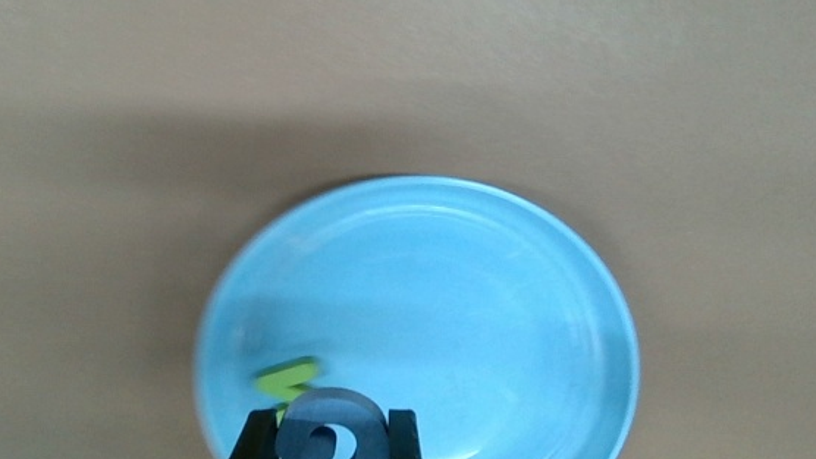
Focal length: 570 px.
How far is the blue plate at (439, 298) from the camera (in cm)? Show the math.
Actual span ≈ 18.8 cm
Edges: (212, 299), (638, 366)
Span in the image = sqrt((638 - 212)^2 + (366 - 299)^2) = 431 px
Depth = focal length * actual span / span in the image = 570 * 18.8 / 431 = 24.9 cm
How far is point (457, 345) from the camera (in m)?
0.27
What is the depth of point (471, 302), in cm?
26.6
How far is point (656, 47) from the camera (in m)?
0.24
